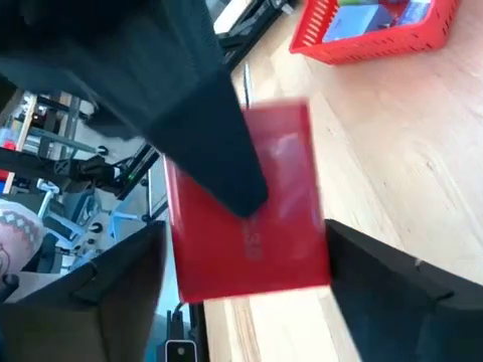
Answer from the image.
[INFO] end effector tip to the block at (263, 253) distance: 2 cm.
